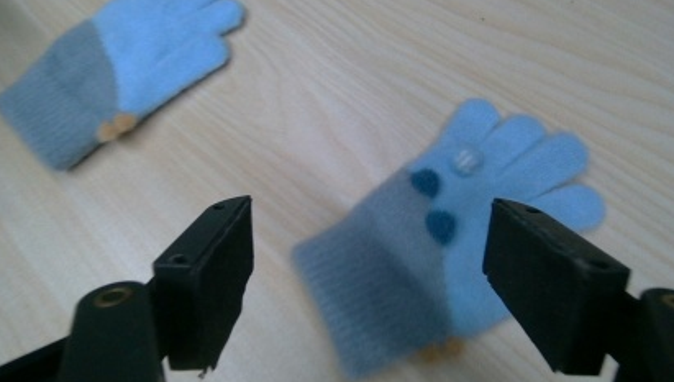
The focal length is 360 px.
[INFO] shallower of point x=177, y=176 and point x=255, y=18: point x=177, y=176
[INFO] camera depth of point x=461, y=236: 139 mm
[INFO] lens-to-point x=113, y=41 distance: 191 mm
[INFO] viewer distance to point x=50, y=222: 173 mm
